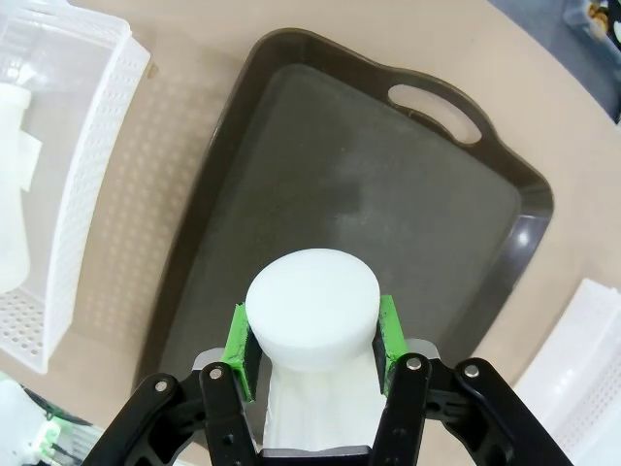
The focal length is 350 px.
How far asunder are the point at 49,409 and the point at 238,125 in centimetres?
64.0

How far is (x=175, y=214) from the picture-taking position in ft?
0.896

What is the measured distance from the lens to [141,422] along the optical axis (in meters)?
0.080

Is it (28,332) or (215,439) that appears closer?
(215,439)

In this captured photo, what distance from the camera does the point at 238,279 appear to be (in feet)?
0.955

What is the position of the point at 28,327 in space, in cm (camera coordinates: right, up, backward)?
(-26.9, -8.2, -25.0)

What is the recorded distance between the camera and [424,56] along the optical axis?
24.8 centimetres

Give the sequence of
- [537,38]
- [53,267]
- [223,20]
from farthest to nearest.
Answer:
[537,38], [223,20], [53,267]

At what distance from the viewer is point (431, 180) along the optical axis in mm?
279

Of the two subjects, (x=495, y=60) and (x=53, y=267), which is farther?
(x=495, y=60)

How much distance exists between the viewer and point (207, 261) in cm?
28.4

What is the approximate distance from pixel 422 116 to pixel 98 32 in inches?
10.30

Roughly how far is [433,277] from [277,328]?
0.732 feet

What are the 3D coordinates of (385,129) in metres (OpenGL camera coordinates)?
(0.058, 0.087, -0.264)

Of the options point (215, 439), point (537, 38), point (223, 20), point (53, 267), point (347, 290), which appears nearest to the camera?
point (215, 439)

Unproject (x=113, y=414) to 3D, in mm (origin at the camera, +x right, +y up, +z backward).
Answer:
(-235, -204, -335)

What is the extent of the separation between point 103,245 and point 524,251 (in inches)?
14.94

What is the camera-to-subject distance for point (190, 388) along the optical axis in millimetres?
100

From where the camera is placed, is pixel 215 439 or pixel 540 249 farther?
pixel 540 249

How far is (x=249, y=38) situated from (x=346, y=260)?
0.199m

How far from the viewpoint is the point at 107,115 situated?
202 mm

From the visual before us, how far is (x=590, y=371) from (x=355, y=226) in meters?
0.457

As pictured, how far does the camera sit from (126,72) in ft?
0.651
